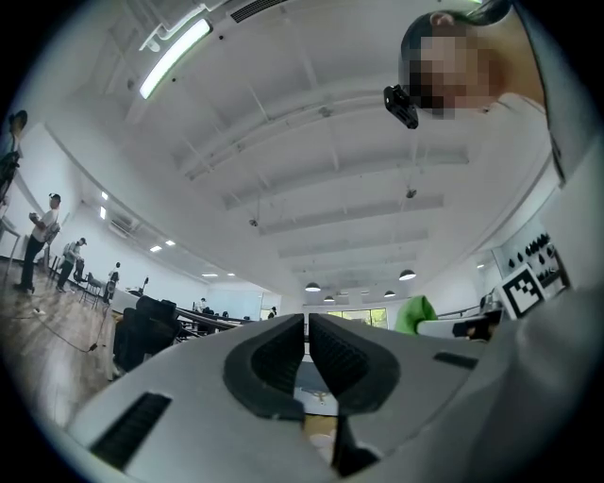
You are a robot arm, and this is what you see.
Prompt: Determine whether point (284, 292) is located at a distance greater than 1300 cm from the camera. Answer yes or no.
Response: No

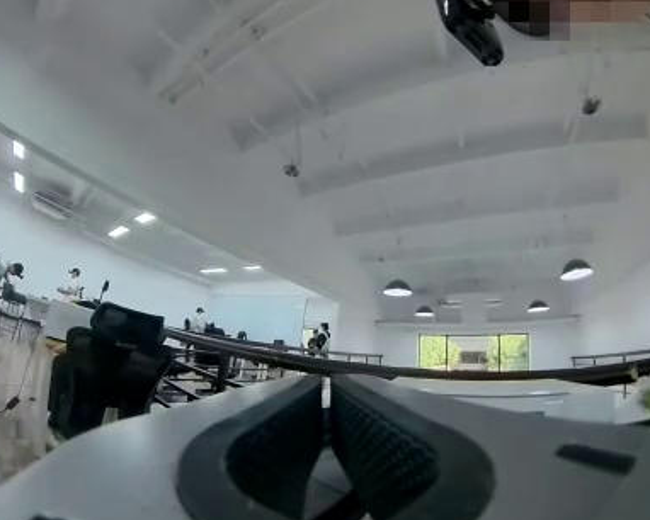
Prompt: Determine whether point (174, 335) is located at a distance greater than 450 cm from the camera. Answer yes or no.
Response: No

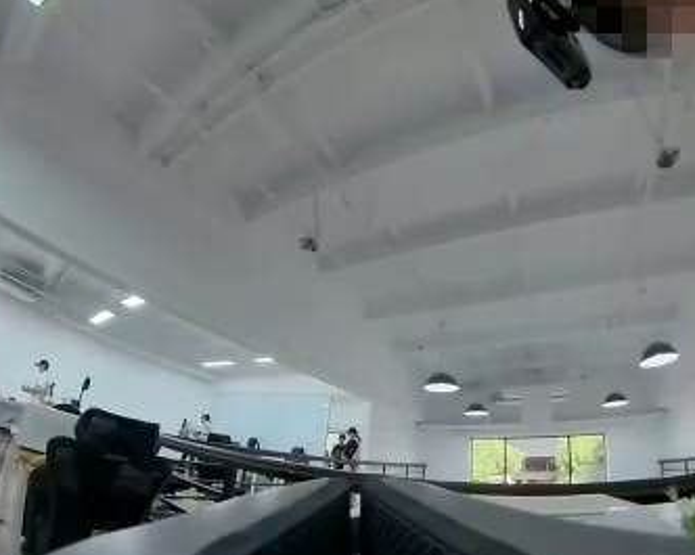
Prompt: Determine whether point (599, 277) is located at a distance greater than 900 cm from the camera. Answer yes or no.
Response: No

